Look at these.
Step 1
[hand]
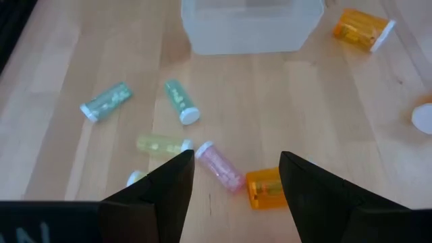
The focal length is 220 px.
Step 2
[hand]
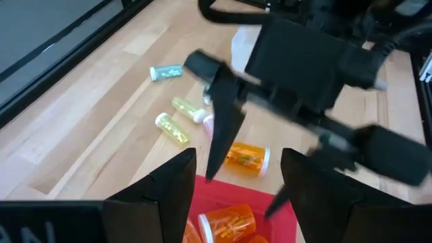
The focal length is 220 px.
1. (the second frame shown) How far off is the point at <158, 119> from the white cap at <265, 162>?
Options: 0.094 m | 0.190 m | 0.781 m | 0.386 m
0.190 m
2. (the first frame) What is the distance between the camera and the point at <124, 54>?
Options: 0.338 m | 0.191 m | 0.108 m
0.338 m
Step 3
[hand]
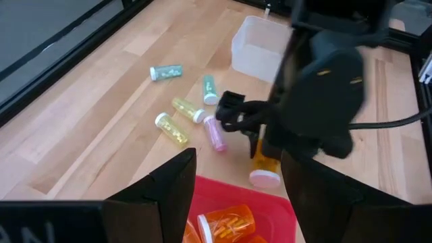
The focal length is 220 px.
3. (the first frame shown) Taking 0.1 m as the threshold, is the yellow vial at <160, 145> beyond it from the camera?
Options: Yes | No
Yes
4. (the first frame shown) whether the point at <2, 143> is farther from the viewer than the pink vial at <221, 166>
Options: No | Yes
Yes
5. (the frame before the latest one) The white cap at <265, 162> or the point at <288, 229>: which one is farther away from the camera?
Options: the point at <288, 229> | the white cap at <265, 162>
the white cap at <265, 162>
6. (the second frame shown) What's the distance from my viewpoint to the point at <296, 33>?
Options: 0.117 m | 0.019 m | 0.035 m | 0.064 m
0.117 m
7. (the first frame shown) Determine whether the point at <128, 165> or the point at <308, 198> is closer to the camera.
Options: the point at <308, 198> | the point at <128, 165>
the point at <308, 198>
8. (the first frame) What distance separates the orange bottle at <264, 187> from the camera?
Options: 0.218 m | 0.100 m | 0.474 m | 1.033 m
0.218 m
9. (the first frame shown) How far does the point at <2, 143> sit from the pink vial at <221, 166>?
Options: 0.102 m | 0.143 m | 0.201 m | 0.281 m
0.281 m
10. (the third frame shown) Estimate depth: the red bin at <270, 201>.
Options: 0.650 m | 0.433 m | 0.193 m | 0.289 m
0.289 m
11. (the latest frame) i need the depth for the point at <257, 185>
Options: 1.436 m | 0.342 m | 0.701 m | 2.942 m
0.342 m
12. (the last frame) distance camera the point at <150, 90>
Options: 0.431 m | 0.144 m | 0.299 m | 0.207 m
0.431 m
